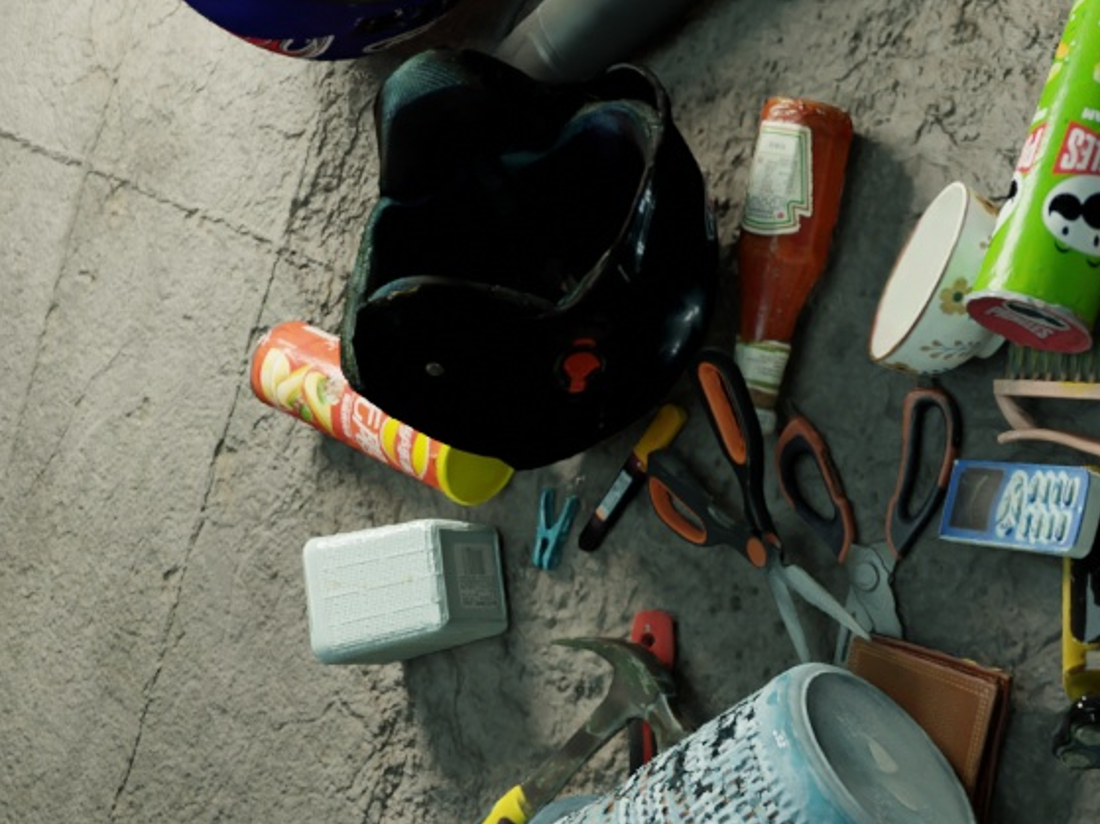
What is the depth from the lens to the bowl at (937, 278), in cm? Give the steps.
Edge pixels: (946, 185), (945, 372)
Actual size across the line of sight ≈ 10.8 cm
Apparent size = √((946 - 945)² + (372 - 185)²) = 187 px
Focal length ≈ 1810 px
Distance = focal length · actual size / apparent size = 1810 · 10.8 / 187 = 104.5 cm
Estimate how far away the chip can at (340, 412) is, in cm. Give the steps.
Edge pixels: (255, 347), (511, 480)
Actual size across the line of sight ≈ 20.6 cm
Apparent size = √((511 - 255)² + (480 - 347)²) = 288 px
Distance = focal length · actual size / apparent size = 1810 · 20.6 / 288 = 129.5 cm
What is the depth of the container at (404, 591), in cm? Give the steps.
Edge pixels: (305, 591), (506, 591)
Actual size across the line of sight ≈ 13.9 cm
Apparent size = 506 - 305 = 201 px
Distance = focal length · actual size / apparent size = 1810 · 13.9 / 201 = 125.2 cm
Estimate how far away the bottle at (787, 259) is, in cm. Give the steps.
Edge pixels: (817, 100), (760, 411)
Actual size across the line of sight ≈ 19.7 cm
Apparent size = √((817 - 760)² + (411 - 100)²) = 316 px
Distance = focal length · actual size / apparent size = 1810 · 19.7 / 316 = 112.8 cm
